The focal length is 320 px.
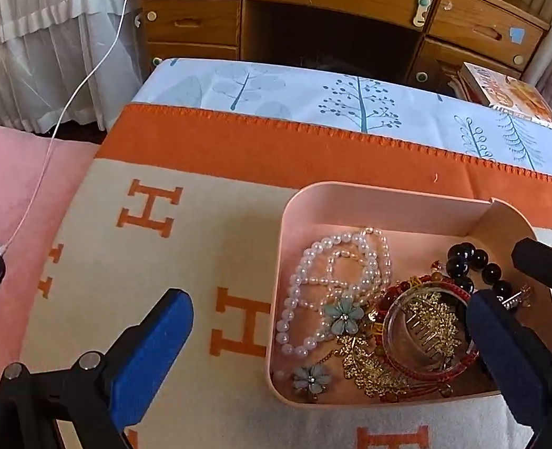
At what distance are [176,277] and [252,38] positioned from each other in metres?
0.890

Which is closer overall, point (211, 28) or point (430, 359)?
point (430, 359)

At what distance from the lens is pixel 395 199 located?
19.7 centimetres

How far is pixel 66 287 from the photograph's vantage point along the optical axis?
19.5cm

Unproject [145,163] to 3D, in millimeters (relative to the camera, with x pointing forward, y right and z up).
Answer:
(254, -111, 48)

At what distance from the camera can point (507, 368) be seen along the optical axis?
0.220 feet

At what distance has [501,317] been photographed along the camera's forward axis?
78 millimetres

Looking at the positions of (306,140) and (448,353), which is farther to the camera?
(306,140)

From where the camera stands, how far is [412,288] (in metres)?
0.165

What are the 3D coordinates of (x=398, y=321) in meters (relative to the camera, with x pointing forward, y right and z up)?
(0.169, 0.068, -0.056)

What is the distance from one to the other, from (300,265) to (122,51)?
105.9cm

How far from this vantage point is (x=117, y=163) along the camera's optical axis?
0.831 feet

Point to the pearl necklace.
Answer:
(335, 280)

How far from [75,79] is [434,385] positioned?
1.253 m

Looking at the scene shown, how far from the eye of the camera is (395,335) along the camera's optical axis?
0.546ft

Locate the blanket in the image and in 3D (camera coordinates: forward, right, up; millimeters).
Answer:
(202, 222), at (228, -53, 1)

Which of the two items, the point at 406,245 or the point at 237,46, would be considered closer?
the point at 406,245

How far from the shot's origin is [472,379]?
0.165 m

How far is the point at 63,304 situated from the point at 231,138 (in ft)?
0.630
